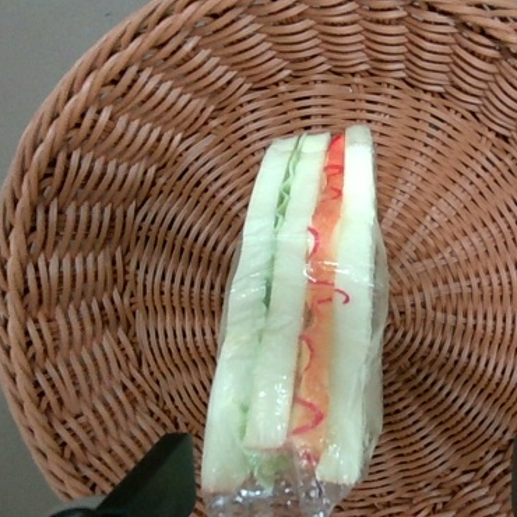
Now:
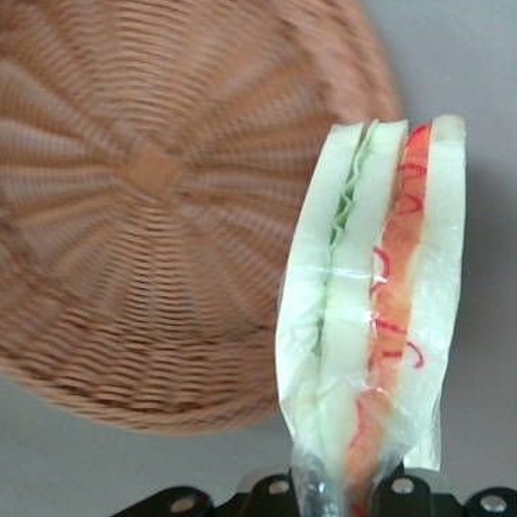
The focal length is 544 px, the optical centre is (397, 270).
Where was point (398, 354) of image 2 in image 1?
moved
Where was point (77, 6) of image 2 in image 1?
[319, 112]
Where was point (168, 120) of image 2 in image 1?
hidden
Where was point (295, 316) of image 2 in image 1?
moved
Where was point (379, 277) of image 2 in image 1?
moved
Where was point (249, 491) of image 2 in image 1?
on the gripper
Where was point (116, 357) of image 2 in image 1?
hidden
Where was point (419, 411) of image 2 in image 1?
moved
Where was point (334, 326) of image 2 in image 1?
moved
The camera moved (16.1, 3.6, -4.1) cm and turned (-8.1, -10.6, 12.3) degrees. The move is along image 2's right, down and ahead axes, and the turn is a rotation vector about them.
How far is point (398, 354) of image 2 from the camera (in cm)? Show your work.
Same point in image 1: it moved, so can't triangulate
Depth by eye ≈ 13.7 cm
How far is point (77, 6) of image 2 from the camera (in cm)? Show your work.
Same point in image 1: (319, 112)
Lens distortion: small
Corrected for the turn = (319, 112) rotated by (8.1, 10.6, -12.3) degrees = (377, 39)
Parallax in x = 377 − 77 = 300 px
Pixels from centre = 377 − 397 = -20 px
Depth = (focal length × move right − pixels from centre × move ahead) ÷ parallax = (544 × 16.1 − (-20) × (-4.1)) ÷ 300 = (8758.4 − 82) ÷ 300 = 8676.4 ÷ 300 = 28.9 cm
